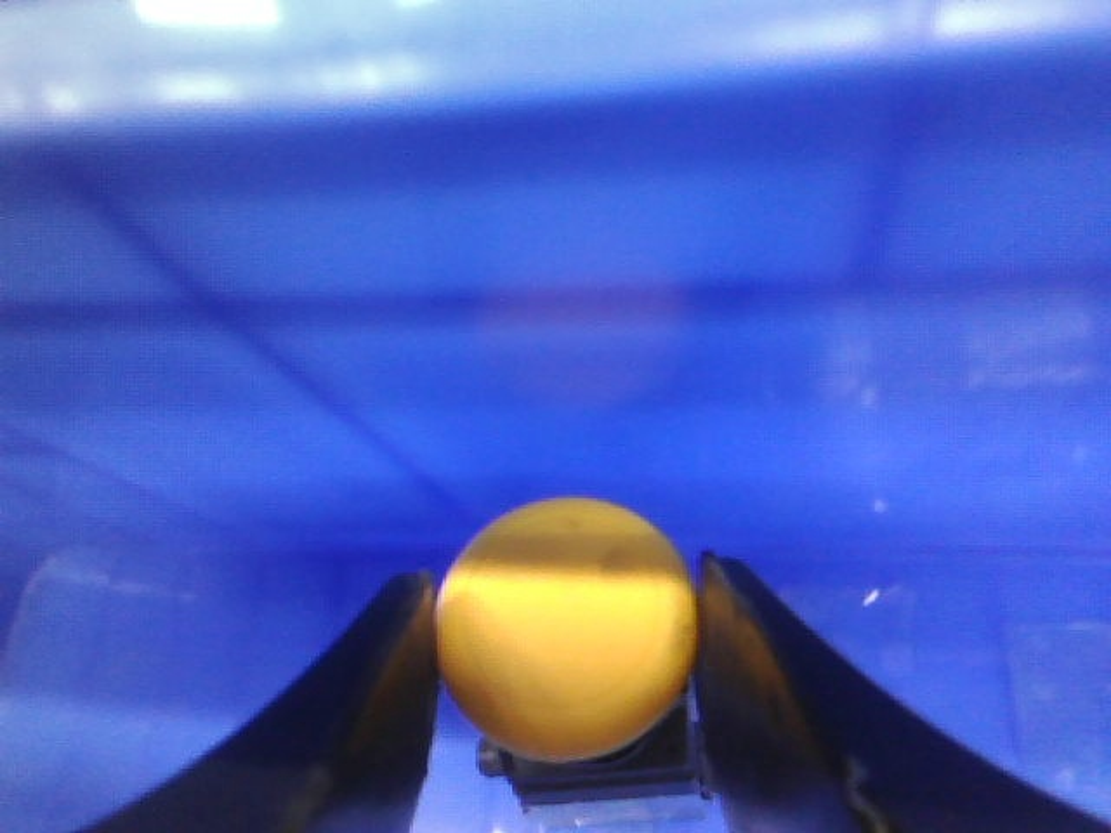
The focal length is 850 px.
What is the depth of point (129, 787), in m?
0.189
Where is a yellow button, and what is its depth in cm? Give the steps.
Position in the image: (565, 608)
Edge pixels: (566, 498), (566, 760)
Apparent span = 760 - 498 = 262 px
Physical span ≈ 3.2 cm
Depth = focal length · physical span / apparent span = 850 · 3.2 / 262 = 10.4 cm
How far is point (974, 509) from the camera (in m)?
0.144
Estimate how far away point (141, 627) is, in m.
0.203
